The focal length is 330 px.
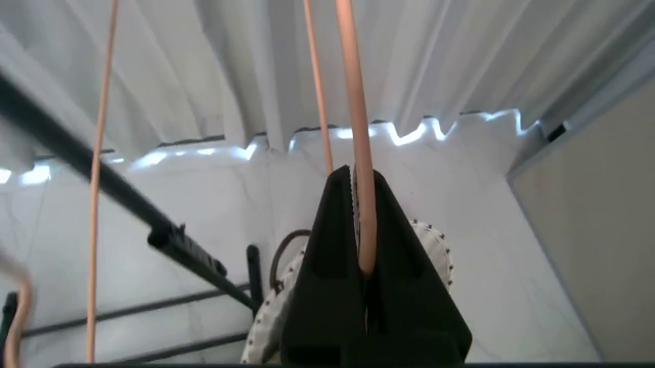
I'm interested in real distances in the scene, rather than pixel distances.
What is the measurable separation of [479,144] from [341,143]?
564 millimetres

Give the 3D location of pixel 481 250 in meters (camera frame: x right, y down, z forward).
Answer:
(0.543, 0.229, 1.158)

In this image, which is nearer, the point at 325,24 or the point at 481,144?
the point at 325,24

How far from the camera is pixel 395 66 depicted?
1.07 meters

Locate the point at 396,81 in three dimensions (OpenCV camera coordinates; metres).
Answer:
(0.238, -0.352, 1.122)

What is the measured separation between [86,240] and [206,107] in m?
0.60

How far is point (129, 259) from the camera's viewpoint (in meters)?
1.09

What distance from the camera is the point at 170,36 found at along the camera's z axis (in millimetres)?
930

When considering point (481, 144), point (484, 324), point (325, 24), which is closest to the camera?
point (325, 24)

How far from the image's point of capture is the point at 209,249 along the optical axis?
1120mm

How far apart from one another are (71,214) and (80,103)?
1.330 ft

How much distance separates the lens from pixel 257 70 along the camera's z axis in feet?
3.04

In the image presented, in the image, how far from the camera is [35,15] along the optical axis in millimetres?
798

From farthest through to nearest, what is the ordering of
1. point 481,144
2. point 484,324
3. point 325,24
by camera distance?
point 481,144 → point 484,324 → point 325,24

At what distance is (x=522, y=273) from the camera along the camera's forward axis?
1124mm

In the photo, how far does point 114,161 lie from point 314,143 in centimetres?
76.0

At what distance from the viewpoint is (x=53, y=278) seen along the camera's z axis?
1057 mm

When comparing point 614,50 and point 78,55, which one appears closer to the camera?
point 78,55

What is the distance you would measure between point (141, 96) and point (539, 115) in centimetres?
150.4

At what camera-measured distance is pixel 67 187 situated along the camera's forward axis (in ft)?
3.91

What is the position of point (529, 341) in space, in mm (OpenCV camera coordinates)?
(637, 490, 1031)

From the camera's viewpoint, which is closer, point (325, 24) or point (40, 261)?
point (325, 24)

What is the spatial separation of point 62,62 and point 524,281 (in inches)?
61.20
